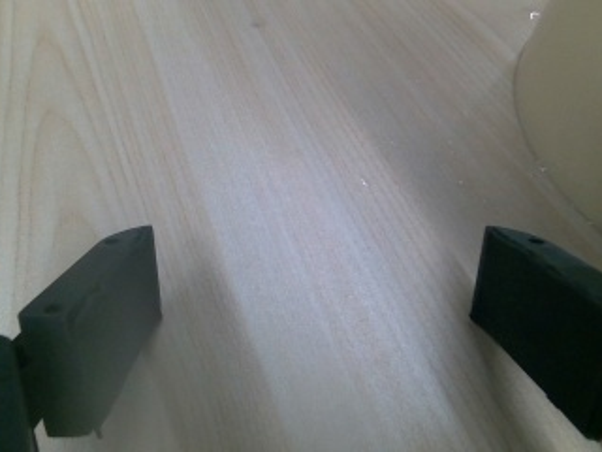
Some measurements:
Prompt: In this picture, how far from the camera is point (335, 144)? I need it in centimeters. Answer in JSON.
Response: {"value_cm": 12.9}

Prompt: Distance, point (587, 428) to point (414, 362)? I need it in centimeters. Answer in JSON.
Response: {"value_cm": 3.6}

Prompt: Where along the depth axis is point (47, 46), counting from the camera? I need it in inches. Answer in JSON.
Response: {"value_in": 5.8}

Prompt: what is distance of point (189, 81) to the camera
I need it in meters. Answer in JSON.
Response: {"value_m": 0.140}

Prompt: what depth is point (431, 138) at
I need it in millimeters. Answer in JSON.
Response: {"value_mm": 131}

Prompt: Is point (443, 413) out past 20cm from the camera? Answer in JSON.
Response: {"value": false}

